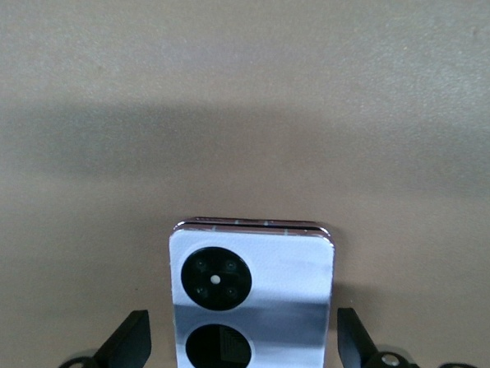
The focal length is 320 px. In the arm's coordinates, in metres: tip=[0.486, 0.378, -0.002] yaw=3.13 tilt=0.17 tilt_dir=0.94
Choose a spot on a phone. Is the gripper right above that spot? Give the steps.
Phone: at (253, 309)
Where the gripper would land: (244, 314)
Offset right in the picture ≈ 0.007 m
Offset up in the picture ≈ 0.011 m
Picture right, in the arm's axes = (cos(yaw), sin(yaw)) = (cos(3.13), sin(3.13)) = (-1.000, 0.012)
Picture up, in the arm's axes = (-sin(yaw), cos(yaw)) = (-0.012, -1.000)
Move = offset right × picture right + offset up × picture up = 0.007 × (-1.000, 0.012) + 0.011 × (-0.012, -1.000) = (-0.007, -0.011) m
Goal = tip + move = (0.486, 0.378) + (-0.007, -0.011) = (0.479, 0.367) m
Distance to move = √((-0.007)² + (-0.011)²) = 0.013 m
Lined up (within 0.02 m)? 0.013 < 0.02, so yes
